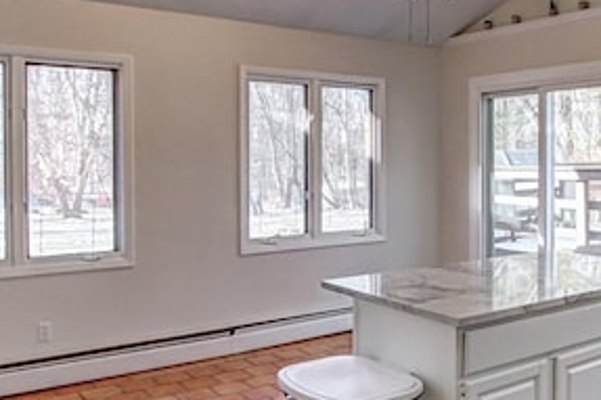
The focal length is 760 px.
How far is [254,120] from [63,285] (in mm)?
1808

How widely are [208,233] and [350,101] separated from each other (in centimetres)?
168

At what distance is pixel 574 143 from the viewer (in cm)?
548

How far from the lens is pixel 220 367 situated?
17.4 ft

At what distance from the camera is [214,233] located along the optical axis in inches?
220

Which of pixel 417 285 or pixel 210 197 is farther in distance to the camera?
pixel 210 197

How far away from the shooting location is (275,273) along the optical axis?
587 centimetres

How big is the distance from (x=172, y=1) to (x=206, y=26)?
341 mm

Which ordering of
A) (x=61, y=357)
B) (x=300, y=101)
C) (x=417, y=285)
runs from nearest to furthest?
(x=417, y=285)
(x=61, y=357)
(x=300, y=101)

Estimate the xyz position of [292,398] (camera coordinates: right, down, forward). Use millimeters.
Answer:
(-26, 673, 2537)

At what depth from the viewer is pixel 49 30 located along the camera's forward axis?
5.00 meters

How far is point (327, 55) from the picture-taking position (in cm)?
610

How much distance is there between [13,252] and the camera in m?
4.92

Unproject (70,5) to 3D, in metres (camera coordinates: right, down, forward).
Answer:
(-1.39, -1.18, 5.06)

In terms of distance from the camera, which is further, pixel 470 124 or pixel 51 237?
pixel 470 124

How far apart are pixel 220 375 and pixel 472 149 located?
112 inches

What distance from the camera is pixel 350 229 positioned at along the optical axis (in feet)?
20.7

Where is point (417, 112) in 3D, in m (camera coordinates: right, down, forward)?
(1.03, -0.76, 6.59)

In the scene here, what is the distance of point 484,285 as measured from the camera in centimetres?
288

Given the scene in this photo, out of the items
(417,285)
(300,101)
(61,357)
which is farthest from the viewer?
(300,101)

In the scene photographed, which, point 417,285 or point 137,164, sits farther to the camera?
point 137,164

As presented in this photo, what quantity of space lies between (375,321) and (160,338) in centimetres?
286

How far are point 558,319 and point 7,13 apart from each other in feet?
12.3
